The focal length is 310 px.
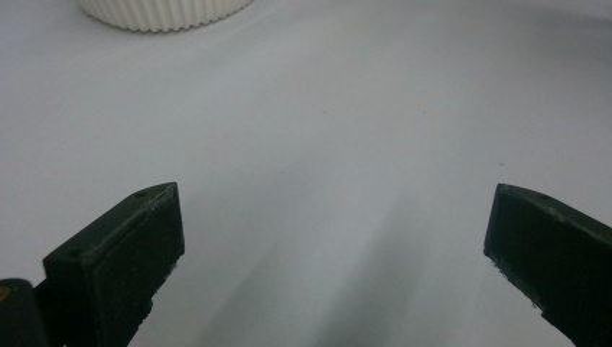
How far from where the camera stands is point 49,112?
17.2 centimetres

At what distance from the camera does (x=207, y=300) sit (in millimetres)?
122

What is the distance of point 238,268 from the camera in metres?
0.13

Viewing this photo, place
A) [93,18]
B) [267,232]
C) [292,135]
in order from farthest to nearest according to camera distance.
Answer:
1. [93,18]
2. [292,135]
3. [267,232]

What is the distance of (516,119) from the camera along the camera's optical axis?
0.20m

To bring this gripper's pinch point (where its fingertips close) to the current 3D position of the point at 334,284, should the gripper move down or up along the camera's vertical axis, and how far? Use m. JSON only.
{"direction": "down", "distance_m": 0.039}

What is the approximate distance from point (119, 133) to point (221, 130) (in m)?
0.05

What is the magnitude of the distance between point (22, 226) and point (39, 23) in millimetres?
168

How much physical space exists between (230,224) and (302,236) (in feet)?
0.11

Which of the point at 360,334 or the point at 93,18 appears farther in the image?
the point at 93,18

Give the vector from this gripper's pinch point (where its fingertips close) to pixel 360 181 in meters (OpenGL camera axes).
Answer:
(0.018, 0.003, -0.050)

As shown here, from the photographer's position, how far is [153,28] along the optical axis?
0.21 meters

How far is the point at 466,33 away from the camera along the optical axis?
0.26 m

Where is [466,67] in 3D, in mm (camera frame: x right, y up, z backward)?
(121, 80, -234)

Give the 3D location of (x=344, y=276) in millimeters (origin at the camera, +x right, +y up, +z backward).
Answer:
(16, -44, -133)

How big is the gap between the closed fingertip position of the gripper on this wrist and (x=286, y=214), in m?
0.04

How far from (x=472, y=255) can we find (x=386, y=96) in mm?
111

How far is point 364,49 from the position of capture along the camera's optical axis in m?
0.24

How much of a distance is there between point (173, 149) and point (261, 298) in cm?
9.0

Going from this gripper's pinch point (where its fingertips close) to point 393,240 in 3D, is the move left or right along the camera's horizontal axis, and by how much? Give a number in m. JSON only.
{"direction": "right", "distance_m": 0.031}

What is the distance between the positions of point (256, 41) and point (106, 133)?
0.12 m

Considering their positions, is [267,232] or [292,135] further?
[292,135]

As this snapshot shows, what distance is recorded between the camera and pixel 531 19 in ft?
0.95

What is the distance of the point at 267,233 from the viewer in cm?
14.1

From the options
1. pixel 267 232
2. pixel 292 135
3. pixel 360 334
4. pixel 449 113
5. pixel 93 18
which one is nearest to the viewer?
pixel 360 334

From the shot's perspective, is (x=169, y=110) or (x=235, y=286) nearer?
(x=235, y=286)

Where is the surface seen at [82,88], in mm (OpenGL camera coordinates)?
(-133, 50, -184)
